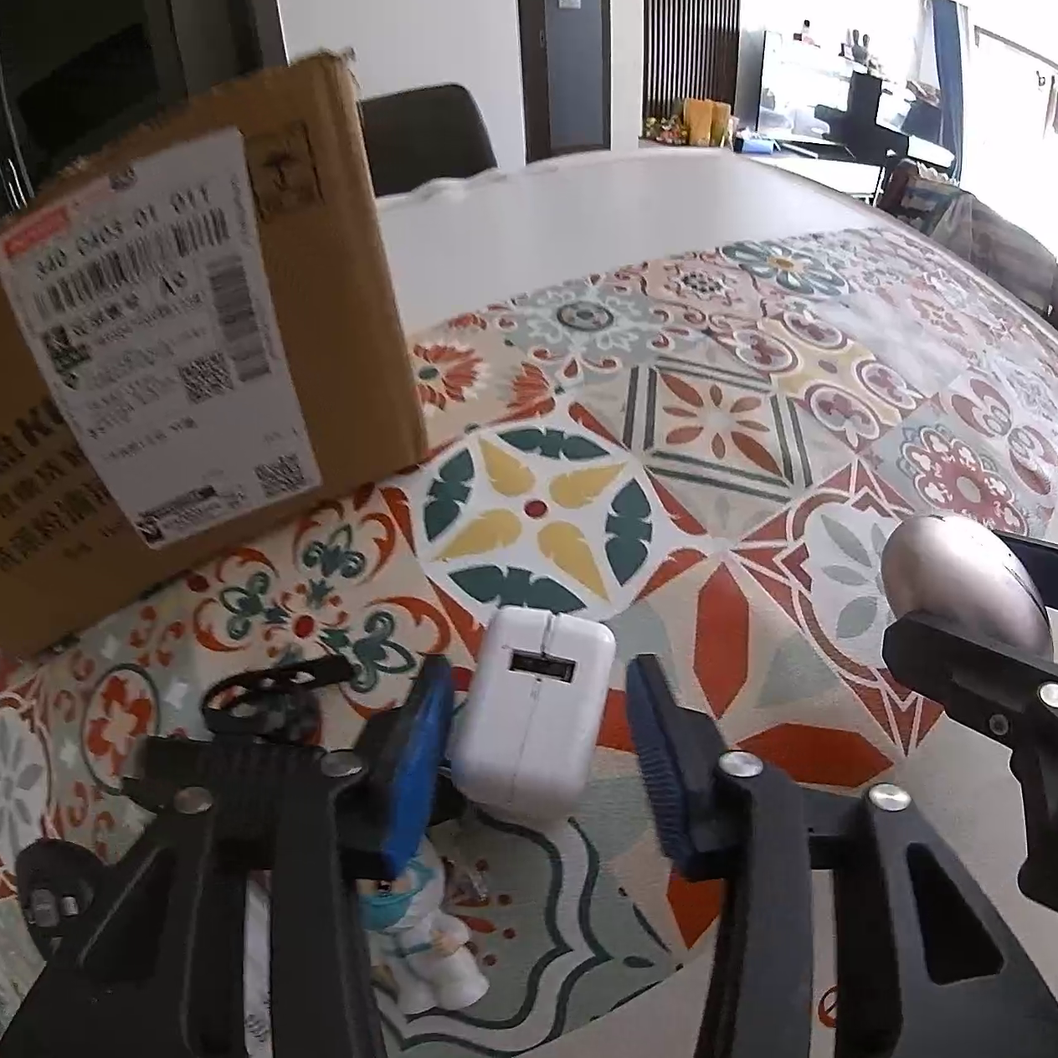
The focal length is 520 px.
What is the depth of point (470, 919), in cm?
10.9
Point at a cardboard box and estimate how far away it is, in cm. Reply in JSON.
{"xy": [170, 341], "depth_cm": 10.7}
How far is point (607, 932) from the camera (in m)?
0.10
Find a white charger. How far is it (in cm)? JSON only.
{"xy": [528, 723], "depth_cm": 9.8}
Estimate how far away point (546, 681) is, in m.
0.10
